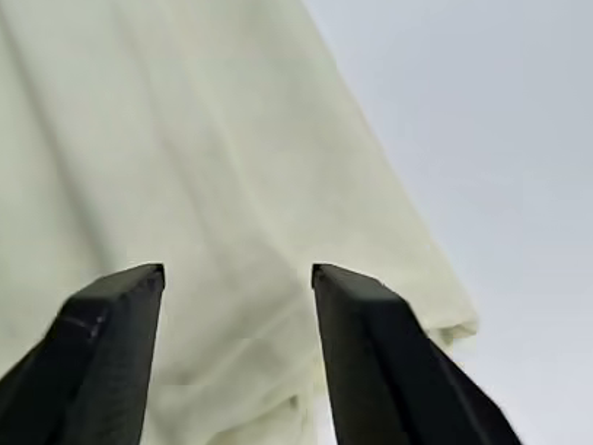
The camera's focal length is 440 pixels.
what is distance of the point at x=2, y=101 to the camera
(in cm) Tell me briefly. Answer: In this image, the depth of the point at x=2, y=101 is roughly 15.0 centimetres.
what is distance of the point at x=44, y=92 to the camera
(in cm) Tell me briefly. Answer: In this image, the depth of the point at x=44, y=92 is roughly 15.3 centimetres.
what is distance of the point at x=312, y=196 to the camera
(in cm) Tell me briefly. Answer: In this image, the depth of the point at x=312, y=196 is roughly 16.1 centimetres.
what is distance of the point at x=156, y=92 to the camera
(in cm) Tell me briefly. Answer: In this image, the depth of the point at x=156, y=92 is roughly 16.4 centimetres.
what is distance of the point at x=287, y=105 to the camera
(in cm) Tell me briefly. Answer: In this image, the depth of the point at x=287, y=105 is roughly 17.6 centimetres.
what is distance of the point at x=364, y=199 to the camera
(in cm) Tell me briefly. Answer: In this image, the depth of the point at x=364, y=199 is roughly 16.3 centimetres.
